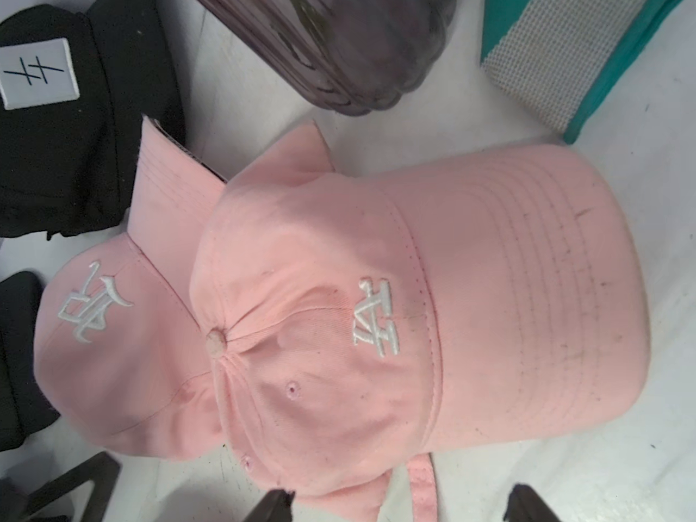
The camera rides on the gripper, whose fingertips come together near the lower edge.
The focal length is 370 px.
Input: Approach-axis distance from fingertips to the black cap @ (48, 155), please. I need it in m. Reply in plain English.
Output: Ignoring sideways offset, the black cap @ (48, 155) is ahead of the fingertips along the approach axis by 0.237 m.
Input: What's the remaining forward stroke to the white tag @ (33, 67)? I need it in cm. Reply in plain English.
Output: Looking down the gripper's axis, the fingertips are behind the white tag @ (33, 67) by 25.9 cm.
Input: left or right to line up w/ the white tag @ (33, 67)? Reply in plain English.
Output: To reach the white tag @ (33, 67), the hand has to go left.
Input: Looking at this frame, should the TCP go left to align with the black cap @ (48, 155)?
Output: yes
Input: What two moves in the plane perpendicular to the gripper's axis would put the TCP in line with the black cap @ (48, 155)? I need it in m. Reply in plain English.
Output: The alignment correction needed for the black cap @ (48, 155) in the gripper's own frame is 0.273 m left and 0.055 m up.
